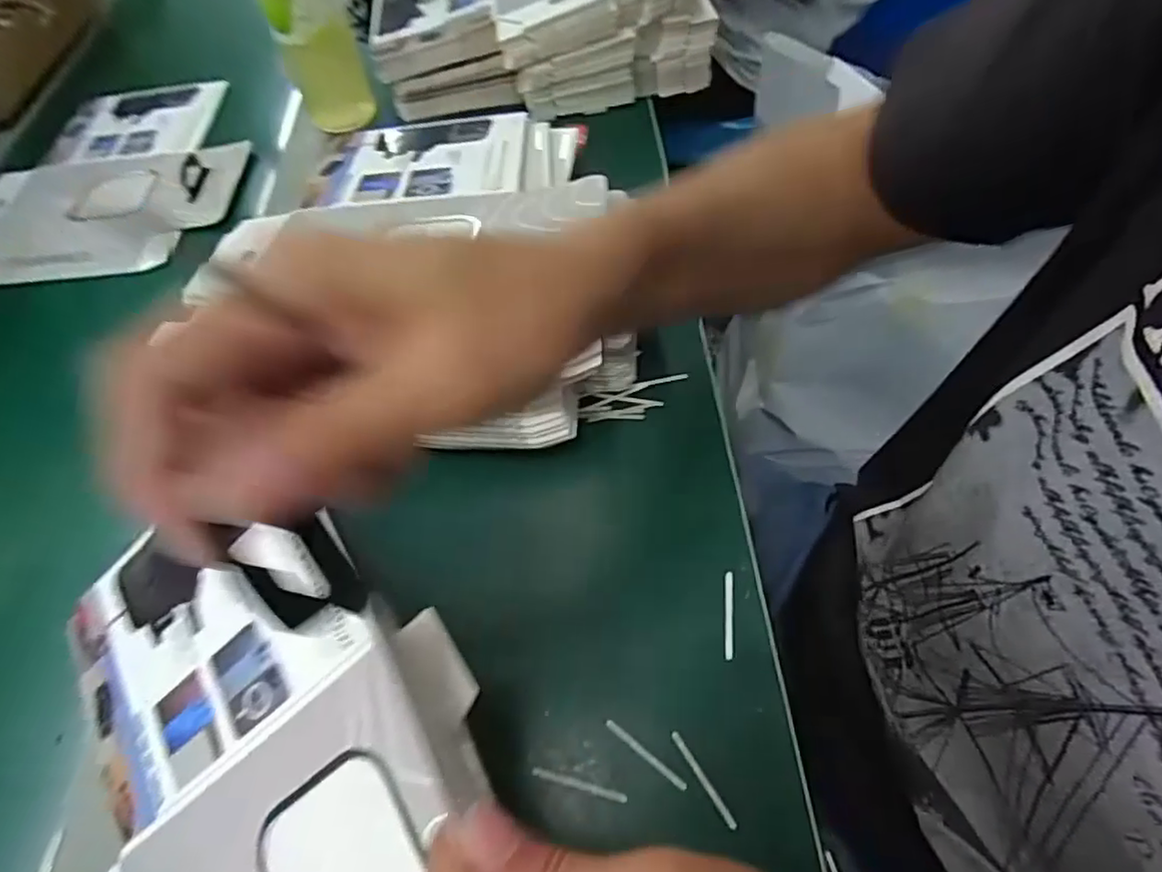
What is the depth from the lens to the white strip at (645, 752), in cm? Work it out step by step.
Edge pixels: (606, 721), (686, 790)
True size across the view ≈ 4.9 cm
Apparent size = √((686 − 606)² + (790 − 721)²) = 106 px
Focal length ≈ 620 px
Distance = focal length × true size ÷ apparent size = 620 × 4.9 ÷ 106 = 28.7 cm
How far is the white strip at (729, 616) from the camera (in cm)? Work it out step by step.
Edge pixels: (729, 571), (729, 661)
True size across the view ≈ 4.6 cm
Apparent size = 661 − 571 = 90 px
Distance = focal length × true size ÷ apparent size = 620 × 4.6 ÷ 90 = 31.7 cm
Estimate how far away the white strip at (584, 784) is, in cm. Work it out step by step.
Edge pixels: (530, 769), (627, 799)
True size across the view ≈ 4.6 cm
Apparent size = √((627 − 530)² + (799 − 769)²) = 102 px
Distance = focal length × true size ÷ apparent size = 620 × 4.6 ÷ 102 = 28.0 cm
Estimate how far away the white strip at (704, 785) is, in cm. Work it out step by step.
Edge pixels: (672, 731), (735, 829)
True size across the view ≈ 5.3 cm
Apparent size = √((735 − 672)² + (829 − 731)²) = 117 px
Distance = focal length × true size ÷ apparent size = 620 × 5.3 ÷ 117 = 28.1 cm
